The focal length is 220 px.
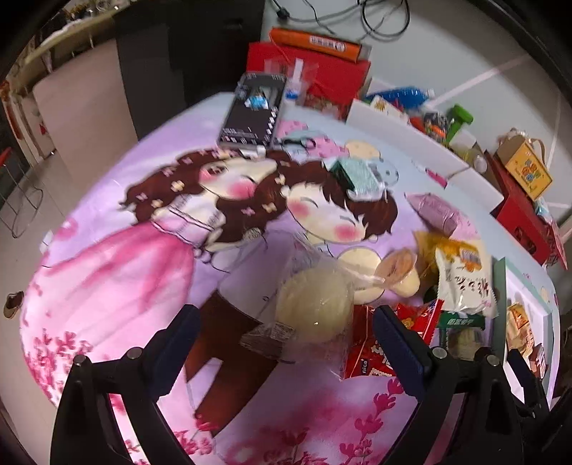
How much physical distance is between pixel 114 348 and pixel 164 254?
0.341 feet

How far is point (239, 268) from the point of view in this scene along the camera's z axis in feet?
0.627

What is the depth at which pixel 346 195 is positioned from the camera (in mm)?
249

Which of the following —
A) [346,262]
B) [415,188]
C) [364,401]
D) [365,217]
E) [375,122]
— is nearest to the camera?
[364,401]

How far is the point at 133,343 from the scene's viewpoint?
0.142 meters

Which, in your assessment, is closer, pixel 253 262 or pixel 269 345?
pixel 269 345

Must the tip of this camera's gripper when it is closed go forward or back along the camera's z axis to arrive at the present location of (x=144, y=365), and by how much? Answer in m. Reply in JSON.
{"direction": "back", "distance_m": 0.072}

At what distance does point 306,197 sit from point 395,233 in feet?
0.371

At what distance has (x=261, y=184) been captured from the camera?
9.18 inches

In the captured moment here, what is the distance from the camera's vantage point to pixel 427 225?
0.251 m

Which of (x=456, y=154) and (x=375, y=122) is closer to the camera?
(x=375, y=122)

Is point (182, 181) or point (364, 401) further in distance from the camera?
point (182, 181)

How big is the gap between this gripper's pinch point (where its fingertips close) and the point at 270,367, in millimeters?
66

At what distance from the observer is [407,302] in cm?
19.4

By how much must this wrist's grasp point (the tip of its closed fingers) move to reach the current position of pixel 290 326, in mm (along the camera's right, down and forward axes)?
(4, 19, 11)

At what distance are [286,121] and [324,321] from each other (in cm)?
31.4

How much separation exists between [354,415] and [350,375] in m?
0.042

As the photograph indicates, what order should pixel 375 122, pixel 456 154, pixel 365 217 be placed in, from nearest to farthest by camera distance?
pixel 365 217 → pixel 375 122 → pixel 456 154

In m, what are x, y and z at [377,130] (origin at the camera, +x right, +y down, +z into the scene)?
(0.183, -0.229, 0.364)

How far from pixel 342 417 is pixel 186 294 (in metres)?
0.169

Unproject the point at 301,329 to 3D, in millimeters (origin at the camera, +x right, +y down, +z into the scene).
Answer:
(11, 56, 140)

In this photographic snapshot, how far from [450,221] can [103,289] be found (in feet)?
1.233

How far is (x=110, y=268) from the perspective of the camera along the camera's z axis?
167 mm

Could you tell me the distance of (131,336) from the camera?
0.144 meters

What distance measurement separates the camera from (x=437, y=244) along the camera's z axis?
0.653 feet

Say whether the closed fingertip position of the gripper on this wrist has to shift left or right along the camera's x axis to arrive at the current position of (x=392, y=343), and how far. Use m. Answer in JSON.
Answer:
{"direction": "right", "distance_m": 0.048}

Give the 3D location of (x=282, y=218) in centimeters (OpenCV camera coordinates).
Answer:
(-0.2, -2.8, 21.8)
